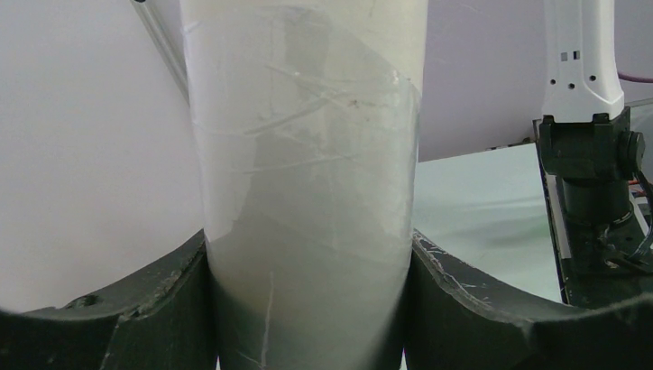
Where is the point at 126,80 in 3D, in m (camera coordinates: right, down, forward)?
(-0.426, -0.222, 0.814)

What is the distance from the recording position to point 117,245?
750mm

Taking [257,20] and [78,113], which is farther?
[78,113]

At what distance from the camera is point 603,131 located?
37.3 cm

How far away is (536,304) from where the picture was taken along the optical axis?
71mm

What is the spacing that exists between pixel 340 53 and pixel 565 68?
1.269 ft

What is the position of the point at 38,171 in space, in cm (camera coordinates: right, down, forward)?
(-48.9, -2.2, 64.6)

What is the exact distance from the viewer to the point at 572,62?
0.368 m

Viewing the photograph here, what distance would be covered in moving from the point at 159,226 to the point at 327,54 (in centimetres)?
85.4

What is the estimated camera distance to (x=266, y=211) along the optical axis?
0.084 metres

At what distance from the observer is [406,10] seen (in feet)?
0.262

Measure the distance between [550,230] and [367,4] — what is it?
514mm

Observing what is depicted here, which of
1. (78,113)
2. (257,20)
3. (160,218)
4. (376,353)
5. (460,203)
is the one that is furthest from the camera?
(160,218)

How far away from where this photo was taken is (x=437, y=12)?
0.687m

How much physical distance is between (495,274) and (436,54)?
1.440 feet

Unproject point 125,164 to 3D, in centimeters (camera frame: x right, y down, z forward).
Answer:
(-41.2, -4.2, 78.7)

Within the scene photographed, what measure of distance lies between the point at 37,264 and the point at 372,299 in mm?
729

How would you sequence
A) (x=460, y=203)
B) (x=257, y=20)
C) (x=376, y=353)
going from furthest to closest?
(x=460, y=203), (x=376, y=353), (x=257, y=20)

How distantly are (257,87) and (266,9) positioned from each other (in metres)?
0.015

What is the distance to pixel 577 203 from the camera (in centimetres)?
44.4

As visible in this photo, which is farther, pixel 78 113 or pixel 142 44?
pixel 142 44

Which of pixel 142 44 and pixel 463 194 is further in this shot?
pixel 142 44

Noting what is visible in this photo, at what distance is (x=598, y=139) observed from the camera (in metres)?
0.379
